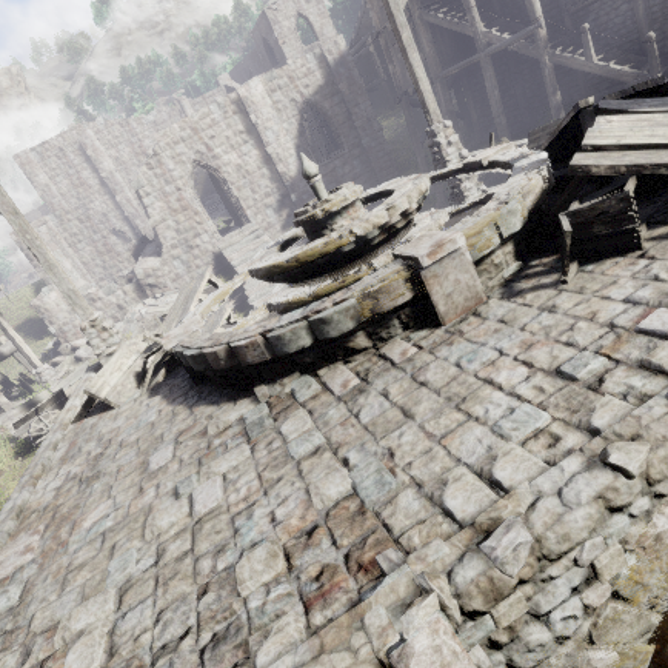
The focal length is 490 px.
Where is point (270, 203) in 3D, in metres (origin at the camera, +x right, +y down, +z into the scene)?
(-3.48, -7.05, 27.45)

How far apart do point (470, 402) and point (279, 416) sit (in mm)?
2167

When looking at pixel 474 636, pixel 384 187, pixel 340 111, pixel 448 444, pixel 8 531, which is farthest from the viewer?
pixel 340 111

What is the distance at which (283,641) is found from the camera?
2582mm

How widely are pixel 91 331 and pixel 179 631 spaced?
9869mm

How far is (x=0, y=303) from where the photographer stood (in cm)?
3390

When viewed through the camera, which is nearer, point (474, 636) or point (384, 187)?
point (474, 636)

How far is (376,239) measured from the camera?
668 cm

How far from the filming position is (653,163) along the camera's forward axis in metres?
4.73

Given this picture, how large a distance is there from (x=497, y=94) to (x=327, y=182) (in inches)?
401

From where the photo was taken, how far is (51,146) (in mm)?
41047

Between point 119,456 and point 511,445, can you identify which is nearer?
point 511,445

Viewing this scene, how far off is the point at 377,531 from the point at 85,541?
3.30 m

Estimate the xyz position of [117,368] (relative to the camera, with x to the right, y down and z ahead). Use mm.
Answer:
(-3956, 652, 9041)

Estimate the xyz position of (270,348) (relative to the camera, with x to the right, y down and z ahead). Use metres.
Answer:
(-0.72, 0.18, 5.60)

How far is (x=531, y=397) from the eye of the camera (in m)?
3.50

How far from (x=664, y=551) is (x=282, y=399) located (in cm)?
380

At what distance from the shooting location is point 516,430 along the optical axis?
3.24m

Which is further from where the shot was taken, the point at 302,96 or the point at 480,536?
the point at 302,96

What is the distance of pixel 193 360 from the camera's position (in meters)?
6.44

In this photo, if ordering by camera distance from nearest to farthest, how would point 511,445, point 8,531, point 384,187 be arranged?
point 511,445 → point 8,531 → point 384,187

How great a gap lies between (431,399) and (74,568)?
3555mm

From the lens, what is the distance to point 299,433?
4628 mm
